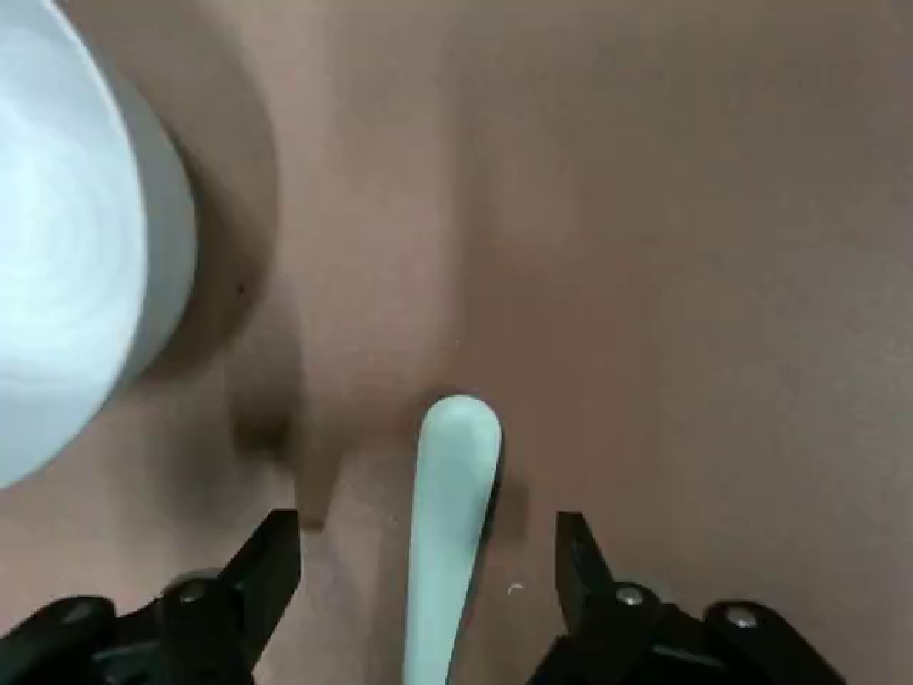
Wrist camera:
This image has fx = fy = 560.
Input: Looking at this frame, should the TCP go left to align with the bowl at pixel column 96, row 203? True or false?
Output: True
Input: From the camera, how far is the bowl?
Output: 5.8in
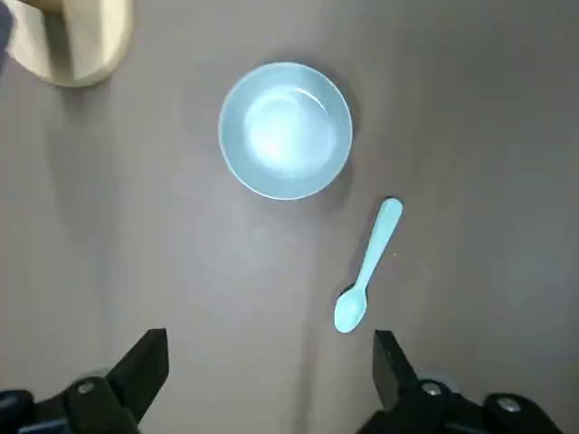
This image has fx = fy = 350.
Input: Looking at this frame, should the TCP go left to align with the pale green spoon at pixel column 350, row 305? True or false?
Output: False
Input: From the camera, how far is the bowl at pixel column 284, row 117?
Output: 13.7in
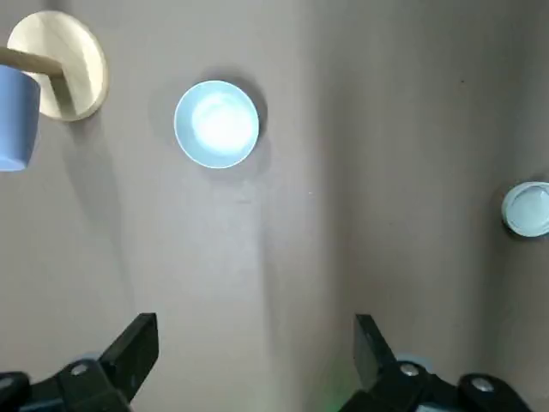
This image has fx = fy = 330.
Input: Looking at this frame, should the TCP go left to align with the bowl at pixel column 216, row 119? True or false?
Output: True
Input: From the camera, how far is the bowl at pixel column 216, row 119?
Output: 19.7in
